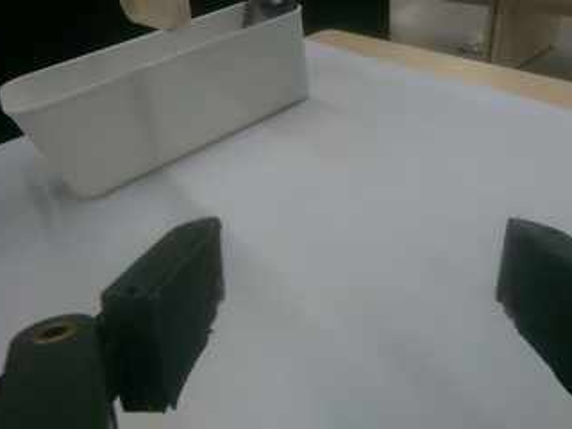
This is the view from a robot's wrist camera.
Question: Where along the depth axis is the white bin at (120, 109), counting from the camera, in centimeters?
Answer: 32.6 cm

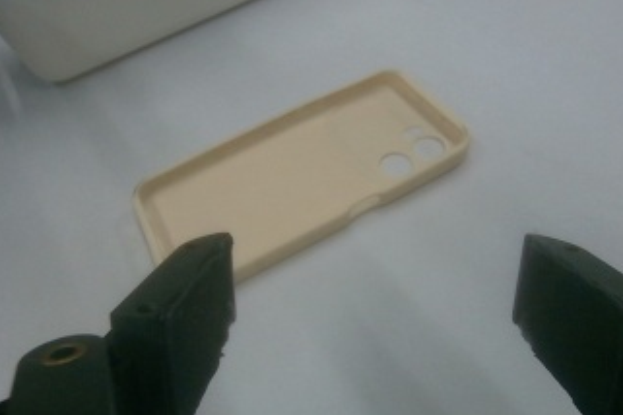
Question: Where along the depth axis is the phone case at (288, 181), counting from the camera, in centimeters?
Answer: 22.3 cm

